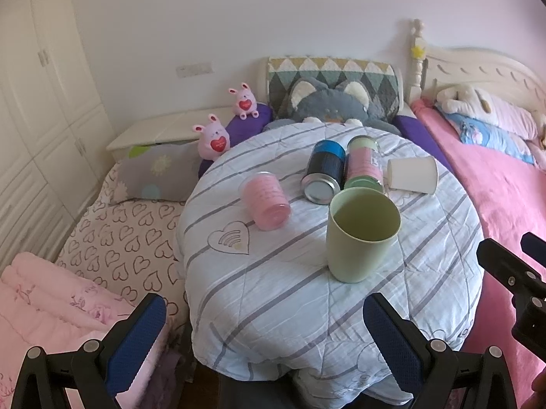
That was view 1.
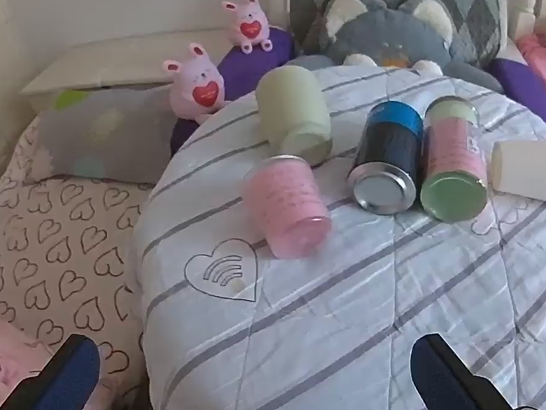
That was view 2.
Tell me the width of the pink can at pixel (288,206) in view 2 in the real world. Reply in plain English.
Around 0.060 m across.

